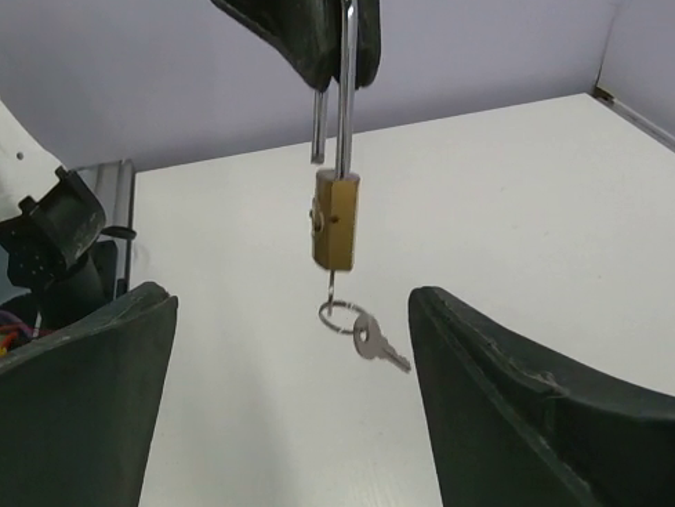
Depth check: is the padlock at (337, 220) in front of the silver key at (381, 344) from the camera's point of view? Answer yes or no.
Yes.

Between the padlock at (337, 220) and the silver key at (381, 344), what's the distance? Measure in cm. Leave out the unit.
36.5

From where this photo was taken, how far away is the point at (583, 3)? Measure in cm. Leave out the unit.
79.1

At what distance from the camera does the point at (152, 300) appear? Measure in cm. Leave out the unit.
12.5

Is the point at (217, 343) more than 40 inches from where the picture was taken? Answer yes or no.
No.

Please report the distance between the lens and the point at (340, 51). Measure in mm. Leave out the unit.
145

